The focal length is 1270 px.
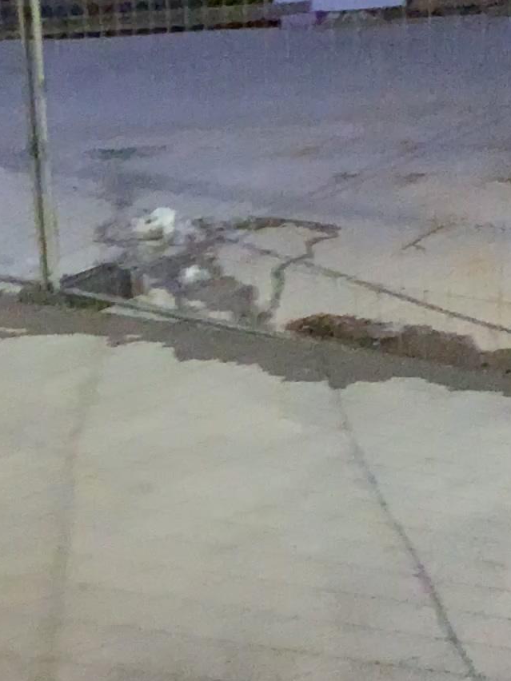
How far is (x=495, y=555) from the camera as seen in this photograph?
3.25 meters

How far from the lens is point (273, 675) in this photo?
9.02 ft

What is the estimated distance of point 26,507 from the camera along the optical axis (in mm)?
3738

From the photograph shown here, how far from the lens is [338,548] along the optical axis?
336 centimetres

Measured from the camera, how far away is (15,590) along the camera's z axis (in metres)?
3.21

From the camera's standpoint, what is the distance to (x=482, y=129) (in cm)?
465

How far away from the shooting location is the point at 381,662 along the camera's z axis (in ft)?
9.13

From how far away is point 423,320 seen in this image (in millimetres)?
4913

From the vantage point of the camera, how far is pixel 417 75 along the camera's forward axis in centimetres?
479
